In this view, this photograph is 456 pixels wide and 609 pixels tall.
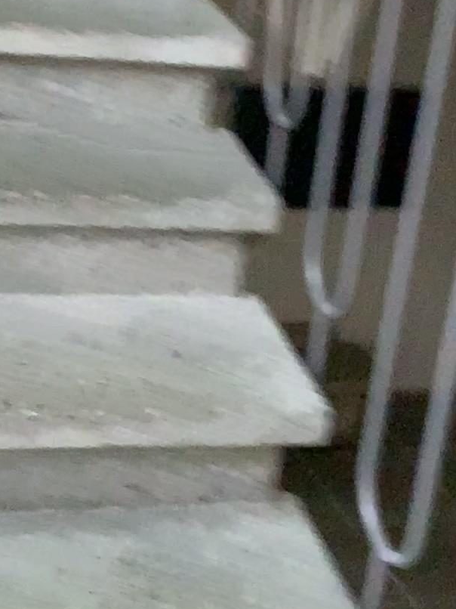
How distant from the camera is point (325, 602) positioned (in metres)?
1.41

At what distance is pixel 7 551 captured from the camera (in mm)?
1415

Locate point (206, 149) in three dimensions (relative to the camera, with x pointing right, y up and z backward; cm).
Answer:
(-3, 24, -182)

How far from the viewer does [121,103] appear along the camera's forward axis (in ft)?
6.21

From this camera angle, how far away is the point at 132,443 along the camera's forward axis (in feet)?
4.67

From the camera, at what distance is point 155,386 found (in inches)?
58.6

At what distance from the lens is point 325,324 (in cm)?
153

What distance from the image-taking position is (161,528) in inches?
58.8

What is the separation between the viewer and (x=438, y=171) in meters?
1.32

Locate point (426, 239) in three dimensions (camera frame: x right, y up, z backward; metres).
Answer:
(0.22, 0.07, -1.37)

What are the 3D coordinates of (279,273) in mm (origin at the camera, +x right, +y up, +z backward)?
(72, 44, -1704)

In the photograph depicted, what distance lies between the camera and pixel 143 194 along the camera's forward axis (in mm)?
1699
